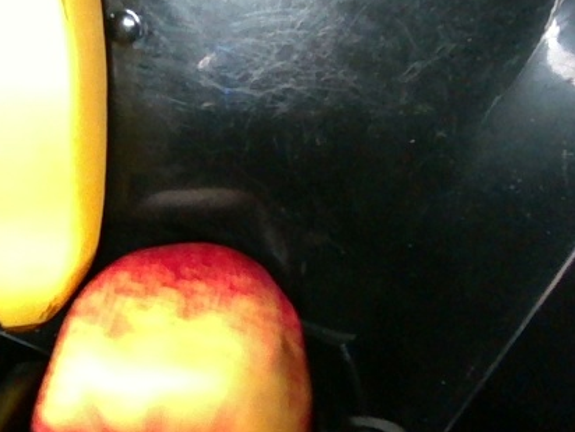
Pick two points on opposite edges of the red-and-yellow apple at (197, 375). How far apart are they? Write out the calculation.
True span ≈ 6.1 cm
Endpoints: (45, 375), (309, 375)
Apparent span = 309 - 45 = 264 px
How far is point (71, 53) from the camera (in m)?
0.124
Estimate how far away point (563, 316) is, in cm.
16.0
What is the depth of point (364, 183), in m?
0.161
